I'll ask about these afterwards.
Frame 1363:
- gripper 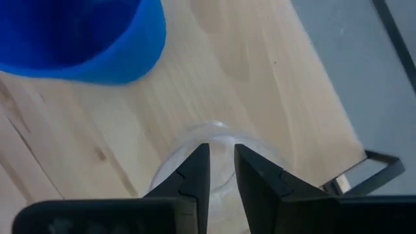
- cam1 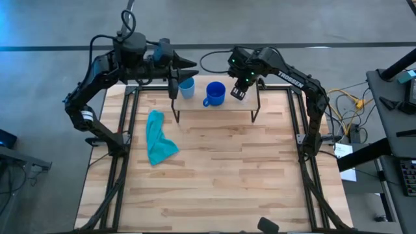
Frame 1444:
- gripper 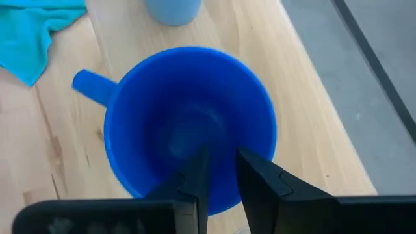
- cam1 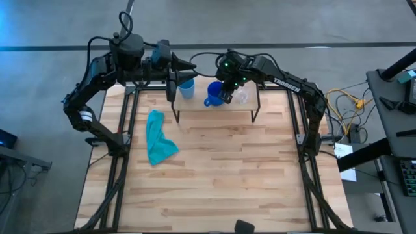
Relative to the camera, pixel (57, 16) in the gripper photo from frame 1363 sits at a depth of 16.4 centimetres.
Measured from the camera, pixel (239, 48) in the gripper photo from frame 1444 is 21.8 centimetres away.
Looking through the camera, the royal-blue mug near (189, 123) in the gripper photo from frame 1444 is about 15.4 centimetres away.
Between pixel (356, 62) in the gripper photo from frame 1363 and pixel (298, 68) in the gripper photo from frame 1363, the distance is 129.2 centimetres.
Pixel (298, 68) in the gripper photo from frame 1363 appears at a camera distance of 18.6 centimetres.
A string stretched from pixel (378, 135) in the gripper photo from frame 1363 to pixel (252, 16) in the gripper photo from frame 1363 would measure 139.4 centimetres.
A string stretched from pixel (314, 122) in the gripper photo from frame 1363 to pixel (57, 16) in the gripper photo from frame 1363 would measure 23.2 centimetres.
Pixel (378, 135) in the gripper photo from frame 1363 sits 119.6 centimetres from the camera.
